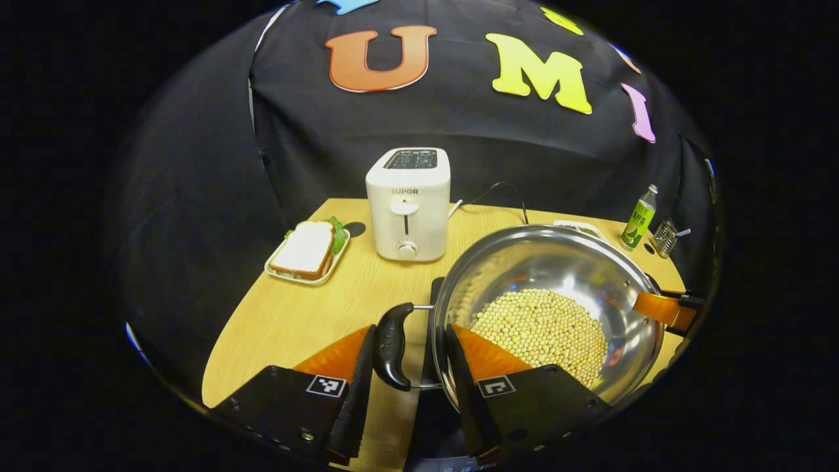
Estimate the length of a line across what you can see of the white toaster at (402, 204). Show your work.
Actual span ≈ 11.2 cm
Endpoints: (370, 204), (448, 204)
Span in the image = 448 − 370 = 78 px
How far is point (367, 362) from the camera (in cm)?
9.7
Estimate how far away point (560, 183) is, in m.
0.532
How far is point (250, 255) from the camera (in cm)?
52.2
